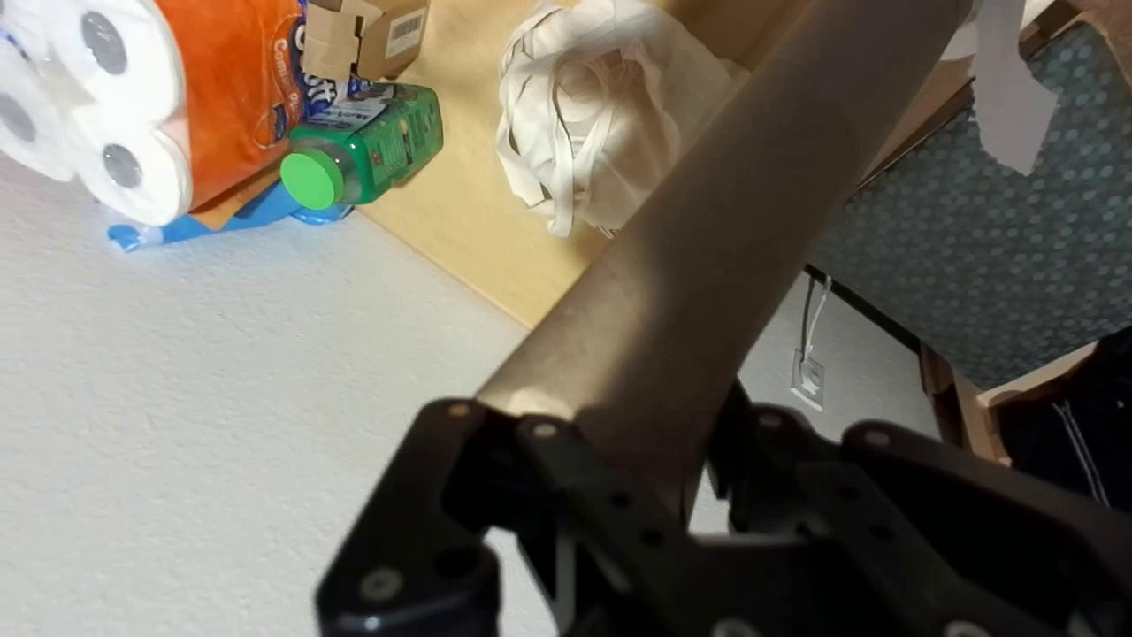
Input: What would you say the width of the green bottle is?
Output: My estimate is 105 mm.
